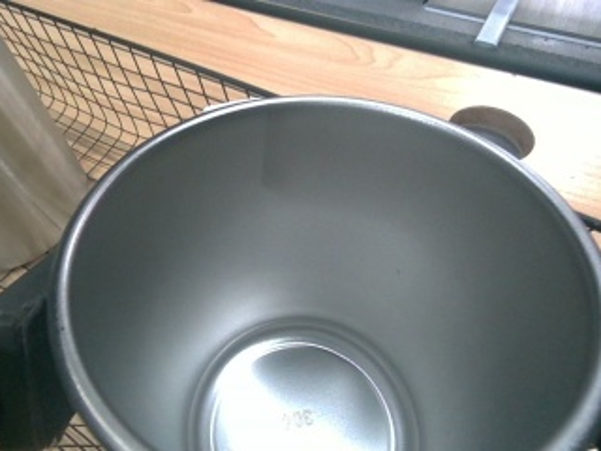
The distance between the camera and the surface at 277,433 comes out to 107mm.
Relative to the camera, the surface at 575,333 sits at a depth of 70mm.
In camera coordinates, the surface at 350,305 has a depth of 121mm.
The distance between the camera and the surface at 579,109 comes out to 272mm.
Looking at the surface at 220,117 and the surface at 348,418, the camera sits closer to the surface at 220,117.
